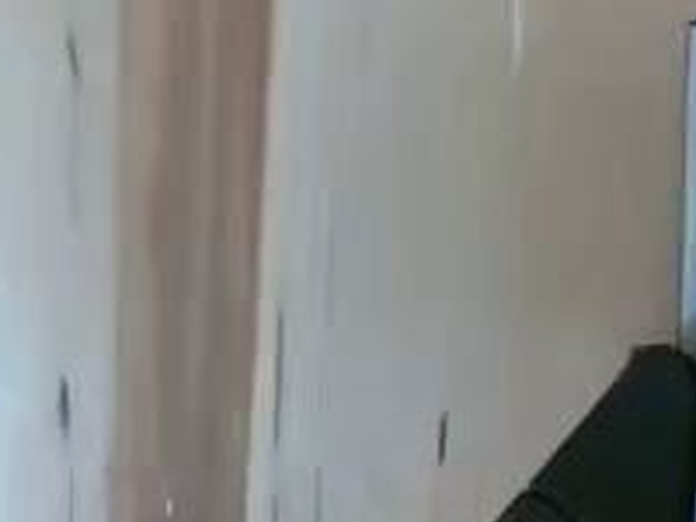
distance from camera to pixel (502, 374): 13 cm
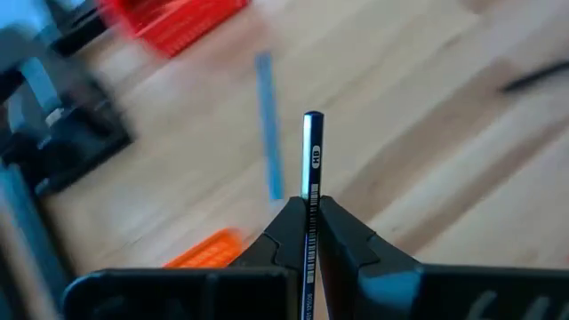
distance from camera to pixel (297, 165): 28 cm
